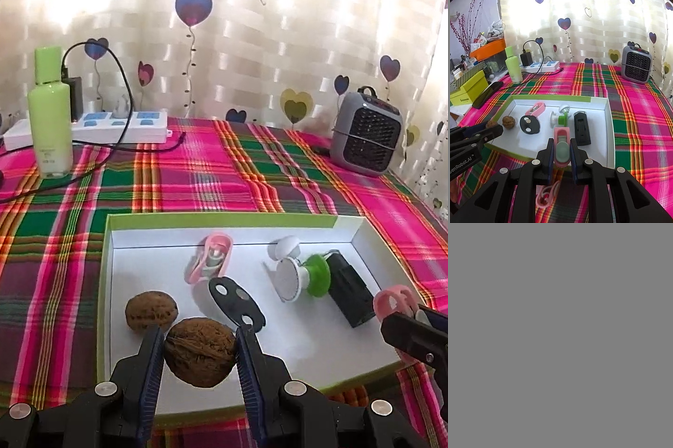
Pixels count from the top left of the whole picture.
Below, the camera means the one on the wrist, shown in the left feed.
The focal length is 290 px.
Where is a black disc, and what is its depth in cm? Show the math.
Pixel: (237, 304)
Edge pixels: (212, 278), (260, 329)
Size in pixels = √((260 − 212)² + (329 − 278)²) = 70 px
Actual size ≈ 4.6 cm
Distance = focal length × actual size / size in pixels = 290 × 4.6 / 70 = 19.1 cm
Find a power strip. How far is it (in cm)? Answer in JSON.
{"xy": [109, 127], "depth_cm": 35.4}
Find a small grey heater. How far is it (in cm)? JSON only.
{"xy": [368, 135], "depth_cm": 36.4}
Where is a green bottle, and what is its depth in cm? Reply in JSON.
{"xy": [51, 121], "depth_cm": 25.1}
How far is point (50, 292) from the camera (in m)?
0.194
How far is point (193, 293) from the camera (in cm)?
20.8
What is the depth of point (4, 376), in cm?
14.3
